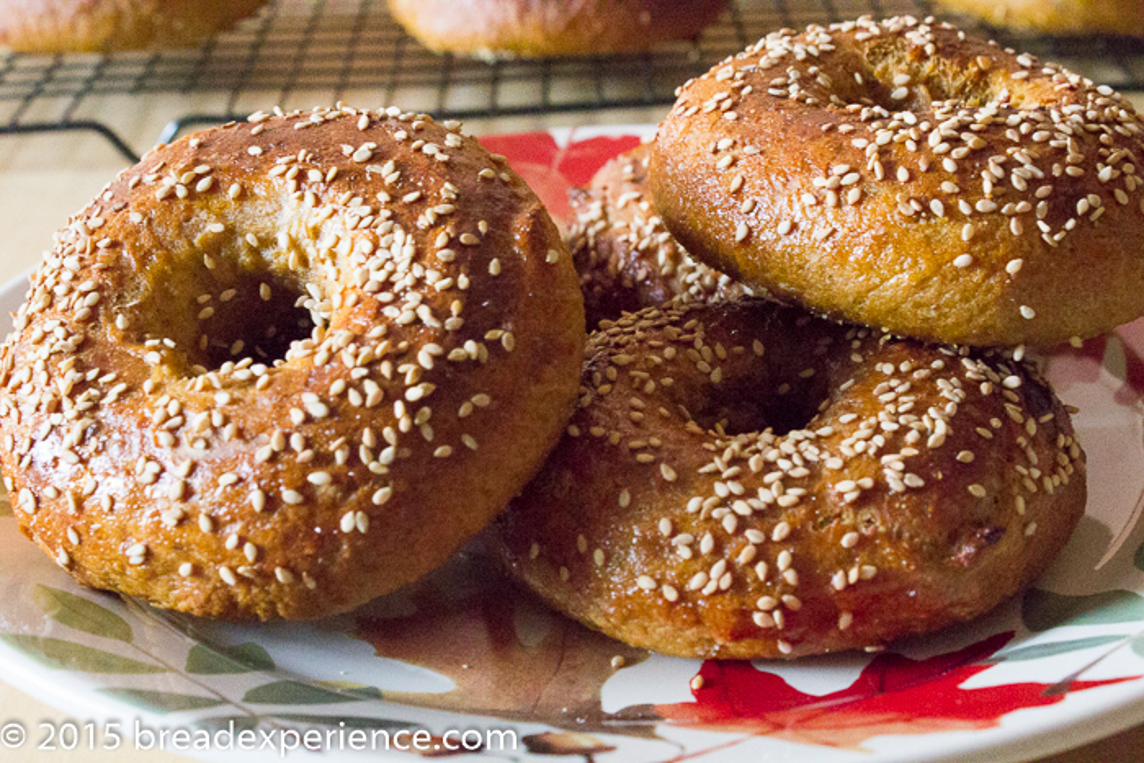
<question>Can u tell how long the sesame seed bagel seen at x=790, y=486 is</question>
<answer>3.9 inches.</answer>
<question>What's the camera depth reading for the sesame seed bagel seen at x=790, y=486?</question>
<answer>10.8 inches.</answer>
